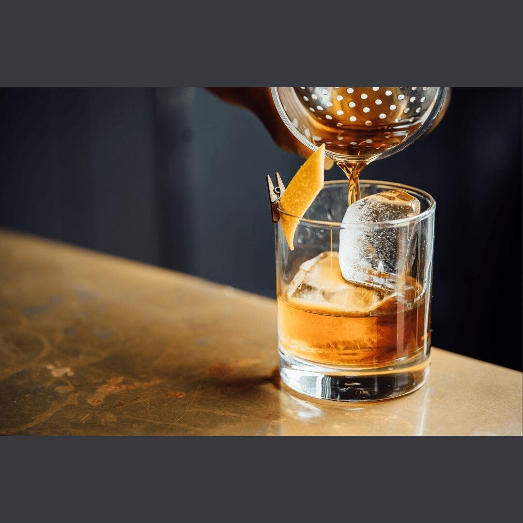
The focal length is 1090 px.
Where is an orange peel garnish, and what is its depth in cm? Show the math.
Location: (301, 193)
Edge pixels: (288, 247), (323, 144)
Size in the image = √((323 - 288)² + (247 - 144)²) = 109 px
Real size ≈ 5.6 cm
Distance = focal length × real size / size in the image = 1090 × 5.6 / 109 = 56.0 cm
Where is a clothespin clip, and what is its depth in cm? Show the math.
Location: (275, 195)
Edge pixels: (275, 223), (276, 172)
Size in the image = √((276 - 275)² + (223 - 172)²) = 51 px
Real size ≈ 2.7 cm
Distance = focal length × real size / size in the image = 1090 × 2.7 / 51 = 57.7 cm
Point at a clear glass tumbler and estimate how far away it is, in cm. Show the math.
Location: (348, 312)
Edge pixels: (347, 399), (361, 181)
Size in the image = √((361 - 347)² + (399 - 181)²) = 218 px
Real size ≈ 11.2 cm
Distance = focal length × real size / size in the image = 1090 × 11.2 / 218 = 56.0 cm
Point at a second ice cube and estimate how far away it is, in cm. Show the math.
Location: (378, 240)
Edge pixels: (365, 284), (392, 190)
Size in the image = √((392 - 365)² + (284 - 190)²) = 98 px
Real size ≈ 4.9 cm
Distance = focal length × real size / size in the image = 1090 × 4.9 / 98 = 54.5 cm
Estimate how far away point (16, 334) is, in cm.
66.3
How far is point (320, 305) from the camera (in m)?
0.552
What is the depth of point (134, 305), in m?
0.710
